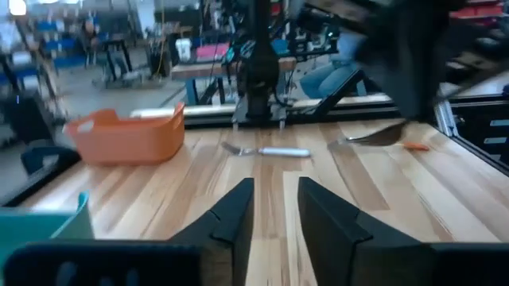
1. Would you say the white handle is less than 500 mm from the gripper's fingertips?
yes
